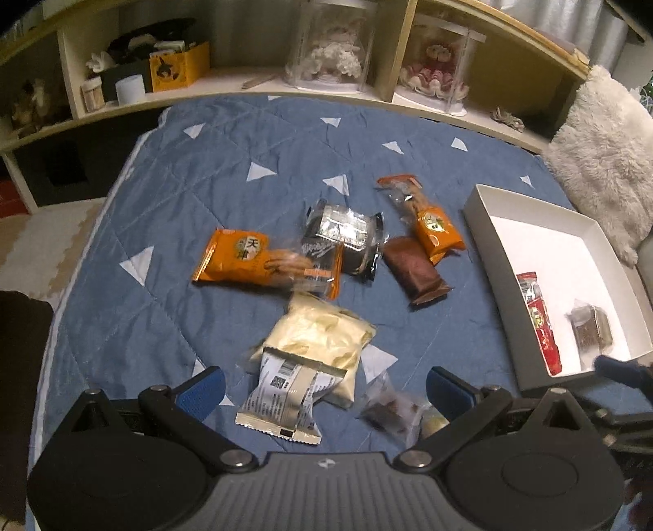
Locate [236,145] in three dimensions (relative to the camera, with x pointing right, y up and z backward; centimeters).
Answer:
(-12.4, 21.3, -37.4)

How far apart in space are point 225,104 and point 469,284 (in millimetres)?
486

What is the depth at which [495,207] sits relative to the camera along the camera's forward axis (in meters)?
0.39

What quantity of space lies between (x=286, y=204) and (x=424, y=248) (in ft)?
0.54

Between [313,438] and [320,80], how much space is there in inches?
24.31

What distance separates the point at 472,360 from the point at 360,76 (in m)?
0.58

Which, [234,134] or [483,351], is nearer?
[483,351]

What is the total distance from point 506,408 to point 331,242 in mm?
223

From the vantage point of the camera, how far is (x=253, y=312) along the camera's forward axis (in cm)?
25.9

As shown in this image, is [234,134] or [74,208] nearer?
[234,134]

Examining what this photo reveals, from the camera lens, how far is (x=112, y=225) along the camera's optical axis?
0.28 m

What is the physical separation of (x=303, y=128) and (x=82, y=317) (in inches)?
15.59

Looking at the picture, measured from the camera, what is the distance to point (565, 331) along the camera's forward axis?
314 mm

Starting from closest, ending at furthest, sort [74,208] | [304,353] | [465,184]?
[304,353] → [465,184] → [74,208]

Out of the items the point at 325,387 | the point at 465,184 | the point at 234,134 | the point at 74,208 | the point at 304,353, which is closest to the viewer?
the point at 325,387

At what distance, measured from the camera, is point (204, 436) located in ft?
0.22

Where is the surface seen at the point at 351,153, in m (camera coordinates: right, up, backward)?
(0.038, 0.209, -0.405)

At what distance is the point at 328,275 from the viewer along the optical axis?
0.26 metres

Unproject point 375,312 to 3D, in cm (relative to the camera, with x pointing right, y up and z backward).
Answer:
(4.9, -1.4, -29.1)

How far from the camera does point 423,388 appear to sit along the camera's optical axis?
25.5 cm

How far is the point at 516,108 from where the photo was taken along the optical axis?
2.276 ft

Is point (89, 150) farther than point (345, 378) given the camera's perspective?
Yes

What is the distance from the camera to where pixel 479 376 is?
0.891ft
